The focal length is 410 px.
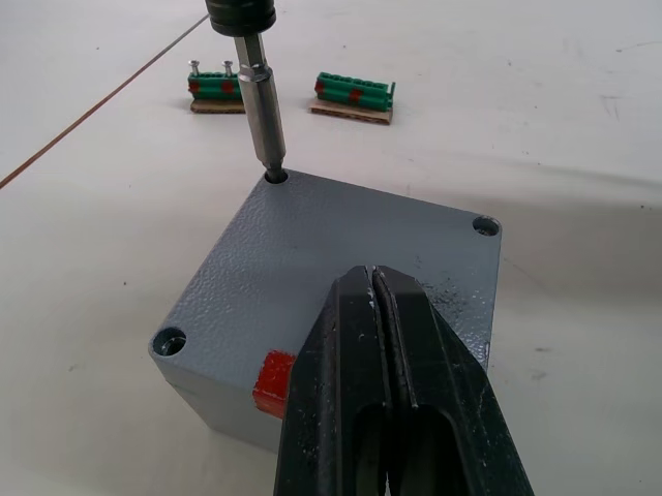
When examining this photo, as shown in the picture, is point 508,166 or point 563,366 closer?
point 563,366

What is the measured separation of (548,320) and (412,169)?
4.04 inches

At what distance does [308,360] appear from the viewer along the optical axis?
69mm

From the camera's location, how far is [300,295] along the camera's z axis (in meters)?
0.10

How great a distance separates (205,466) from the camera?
0.13m

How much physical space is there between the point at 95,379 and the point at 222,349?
0.263ft

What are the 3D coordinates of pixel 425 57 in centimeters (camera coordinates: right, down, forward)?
(7.0, -14.4, 30.4)

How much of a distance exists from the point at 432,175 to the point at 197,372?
0.17 metres

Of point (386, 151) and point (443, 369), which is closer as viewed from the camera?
point (443, 369)

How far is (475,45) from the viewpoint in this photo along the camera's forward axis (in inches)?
12.57

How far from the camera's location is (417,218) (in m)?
0.12

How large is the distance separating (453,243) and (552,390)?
0.08 meters

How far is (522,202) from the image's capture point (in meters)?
0.21

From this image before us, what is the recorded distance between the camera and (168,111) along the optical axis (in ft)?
0.82

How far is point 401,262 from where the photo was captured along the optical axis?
0.11 meters

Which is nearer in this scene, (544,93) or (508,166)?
(508,166)

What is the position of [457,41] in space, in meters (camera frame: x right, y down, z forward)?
(0.100, -0.165, 0.322)

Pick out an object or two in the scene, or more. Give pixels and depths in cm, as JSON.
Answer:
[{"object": "lid", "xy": [341, 249], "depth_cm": 11.5}]
